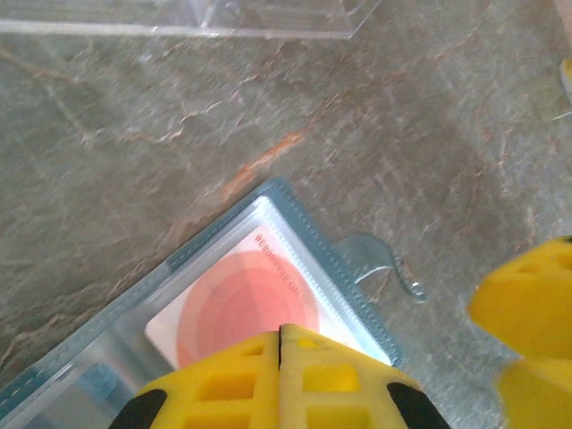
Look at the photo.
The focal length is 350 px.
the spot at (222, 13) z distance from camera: 15 cm.
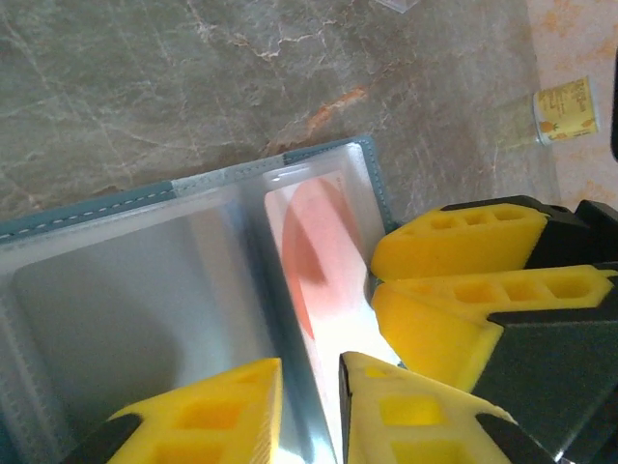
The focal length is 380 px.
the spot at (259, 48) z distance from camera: 13 cm.
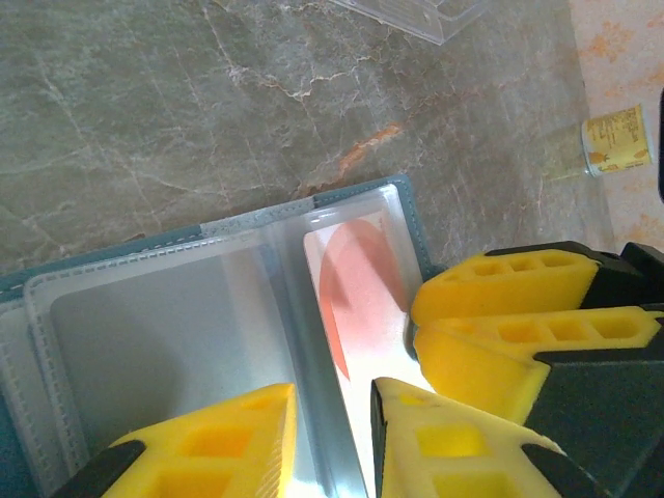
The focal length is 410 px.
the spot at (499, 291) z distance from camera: 15 cm.
